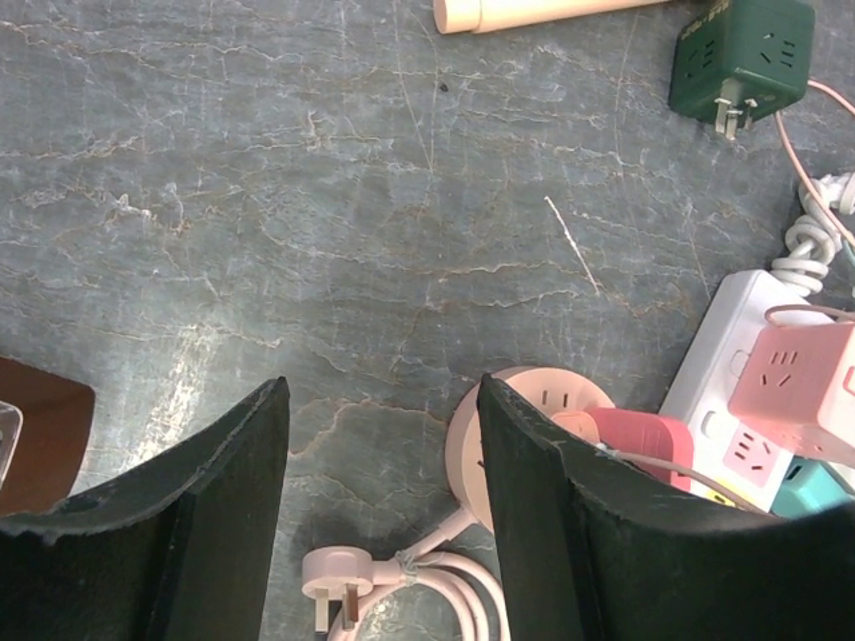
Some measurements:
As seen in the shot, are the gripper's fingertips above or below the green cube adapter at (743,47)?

Below

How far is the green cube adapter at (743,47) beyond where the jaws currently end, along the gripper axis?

Roughly 24.7 cm

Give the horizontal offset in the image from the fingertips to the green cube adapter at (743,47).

20.3 cm right

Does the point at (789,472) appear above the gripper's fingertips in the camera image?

No

